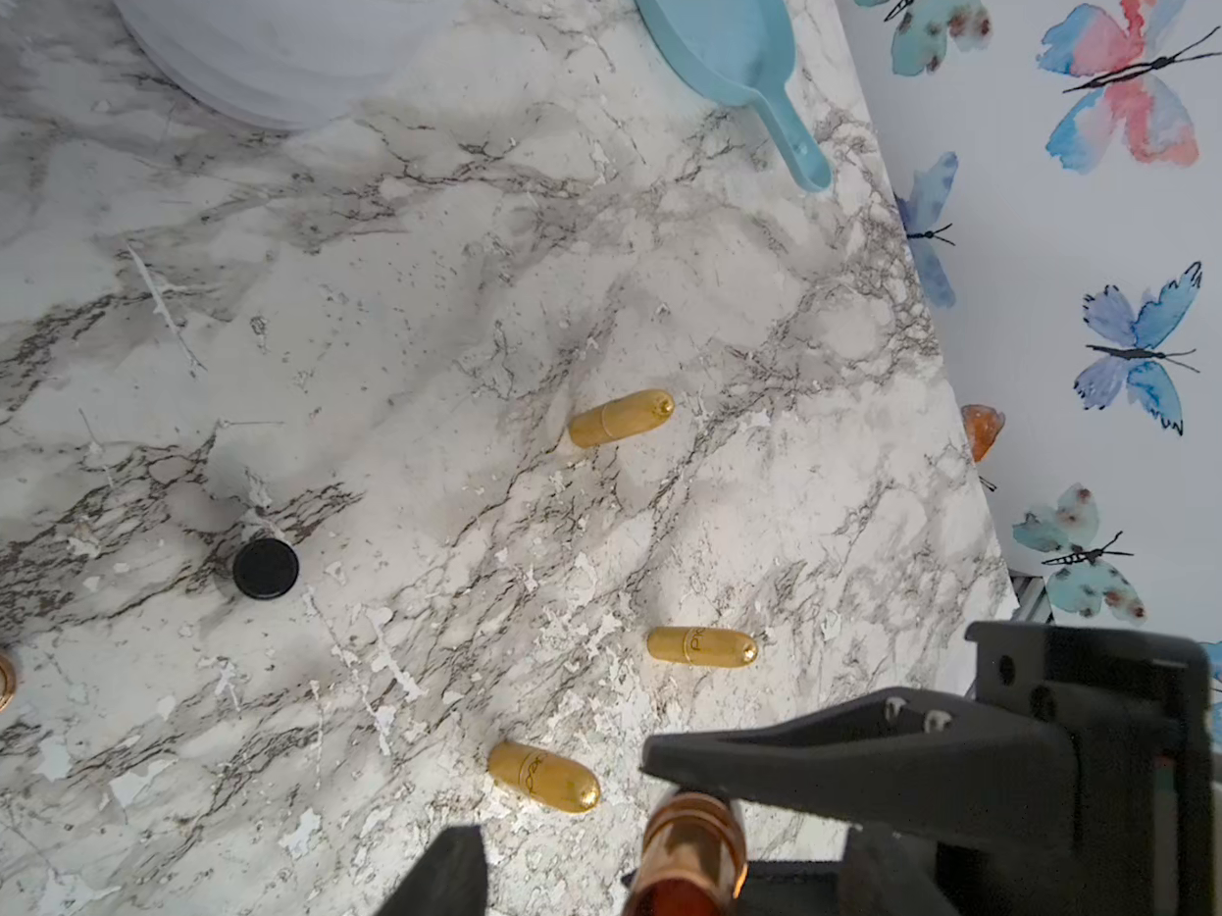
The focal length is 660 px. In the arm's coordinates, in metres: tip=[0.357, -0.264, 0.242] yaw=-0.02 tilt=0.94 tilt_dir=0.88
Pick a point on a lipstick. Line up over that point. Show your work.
Lipstick: pixel (685, 899)
Going straight down, the gripper lands at: (295, 717)
Gap right in the image ~ 0.019 m
Gap up in the image ~ -0.014 m
Image right, in the arm's axes = (cos(yaw), sin(yaw)) = (cos(-0.02), sin(-0.02)) = (1.000, -0.020)
Image up, in the arm's axes = (-sin(yaw), cos(yaw)) = (0.020, 1.000)
Move = gap right * image right + gap up * image up = 0.019 * (1.000, -0.020) + (-0.014) * (0.020, 1.000) = (0.019, -0.014) m
New position = tip + move = (0.357, -0.264) + (0.019, -0.014) = (0.376, -0.278) m
Length of the move = sqrt(0.019**2 + (-0.014)**2) = 0.024 m
Lined up before the move (within 0.02 m)? 0.024 >= 0.02, so no
